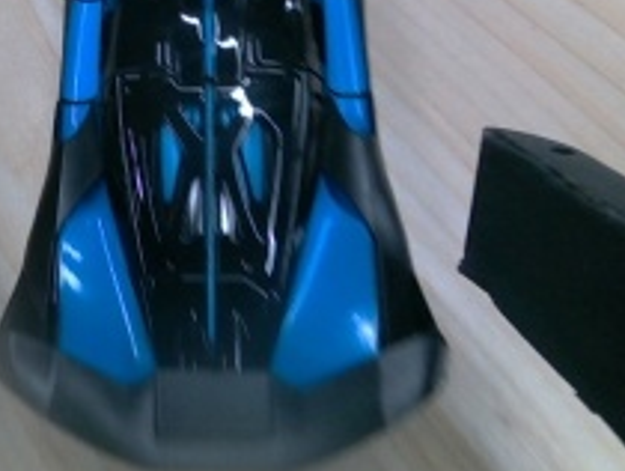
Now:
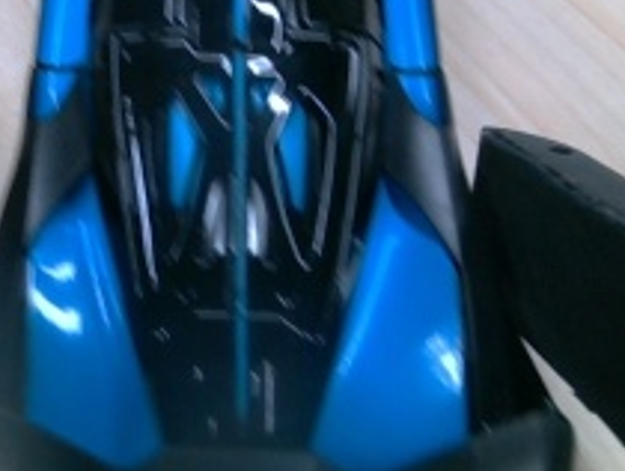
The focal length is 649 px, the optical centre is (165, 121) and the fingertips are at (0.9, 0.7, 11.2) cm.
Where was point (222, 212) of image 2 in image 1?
[200, 203]
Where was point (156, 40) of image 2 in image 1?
[150, 78]
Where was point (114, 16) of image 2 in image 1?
[118, 61]
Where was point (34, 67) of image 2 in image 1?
[58, 102]
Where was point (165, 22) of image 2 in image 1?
[156, 64]
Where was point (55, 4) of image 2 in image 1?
[73, 53]
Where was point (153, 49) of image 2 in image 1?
[147, 85]
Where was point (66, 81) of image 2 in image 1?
[84, 111]
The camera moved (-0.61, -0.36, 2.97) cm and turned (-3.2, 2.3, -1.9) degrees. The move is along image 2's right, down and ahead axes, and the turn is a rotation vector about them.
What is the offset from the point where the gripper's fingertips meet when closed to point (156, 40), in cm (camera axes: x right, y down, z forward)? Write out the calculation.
Same point in image 1: (150, 78)
Lens distortion: small
Without the rotation = (150, 78) rotated by (3.2, -2.3, 1.9) degrees = (126, 40)
Shift in x = 126 - 156 = -30 px
Pixels from centre = 126 - 165 = -39 px
Depth = (focal length * move right - pixels from centre * move ahead) / shift = (649 * (-0.61) - (-39) * 2.97) / (-30) = (-395.89 - (-115.83)) / (-30) = -280.06 / (-30) = 9.3 cm
Right of the camera = (x - centre x) * depth / focal length = (156 - 165) * 9.3 / 649 = -0.1 cm
Down from the camera = (y - centre y) * depth / focal length = (40 - 121) * 9.3 / 649 = -1.2 cm
Offset = (right, down, depth) - fingertips = (-0.1, -1.2, 9.3) - (0.9, 0.7, 11.2) = (-1.0, -1.9, -1.9) cm
Is that point where the fingertips would close? no
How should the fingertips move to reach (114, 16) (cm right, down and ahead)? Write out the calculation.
Same point in image 1: (118, 61)
Lens distortion: small
Without the rotation = (118, 61) rotated by (3.2, -2.3, 1.9) degrees = (94, 22)
Shift in x = 94 - 114 = -20 px
Pixels from centre = 94 - 165 = -71 px
Depth = (focal length * move right - pixels from centre * move ahead) / shift = (649 * (-0.61) - (-71) * 2.97) / (-20) = (-395.89 - (-210.87)) / (-20) = -185.02 / (-20) = 9.3 cm
Right of the camera = (x - centre x) * depth / focal length = (114 - 165) * 9.3 / 649 = -0.7 cm
Down from the camera = (y - centre y) * depth / focal length = (16 - 121) * 9.3 / 649 = -1.5 cm
Offset = (right, down, depth) - fingertips = (-0.7, -1.5, 9.3) - (0.9, 0.7, 11.2) = (-1.6, -2.2, -1.9) cm
Is that point where the fingertips would close? no
